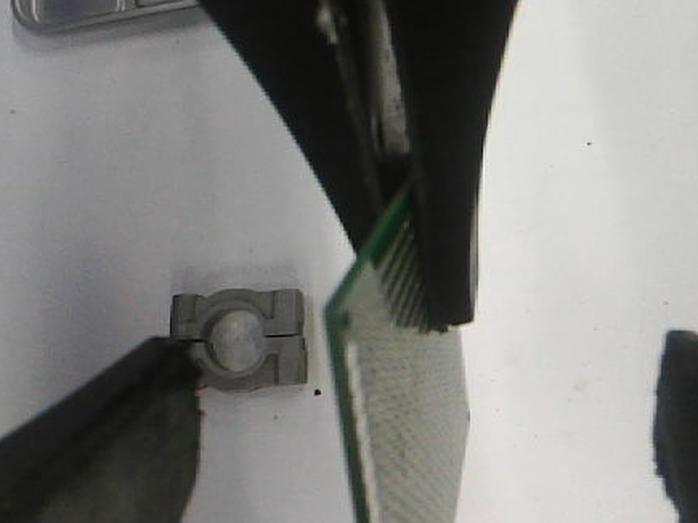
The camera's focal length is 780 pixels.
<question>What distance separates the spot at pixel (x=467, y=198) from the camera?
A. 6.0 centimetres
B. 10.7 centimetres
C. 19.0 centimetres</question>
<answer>B</answer>
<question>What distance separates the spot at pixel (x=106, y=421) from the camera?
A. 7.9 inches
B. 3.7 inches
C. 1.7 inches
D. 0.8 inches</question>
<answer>B</answer>
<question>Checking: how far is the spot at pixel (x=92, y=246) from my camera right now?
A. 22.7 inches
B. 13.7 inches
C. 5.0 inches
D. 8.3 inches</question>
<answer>B</answer>
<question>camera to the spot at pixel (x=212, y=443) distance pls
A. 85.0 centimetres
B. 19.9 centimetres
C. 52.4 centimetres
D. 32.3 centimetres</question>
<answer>D</answer>
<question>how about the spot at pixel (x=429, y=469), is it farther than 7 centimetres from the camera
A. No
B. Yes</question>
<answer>B</answer>
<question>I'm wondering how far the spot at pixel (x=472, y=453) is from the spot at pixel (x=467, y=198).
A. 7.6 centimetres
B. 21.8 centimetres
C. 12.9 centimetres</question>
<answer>B</answer>
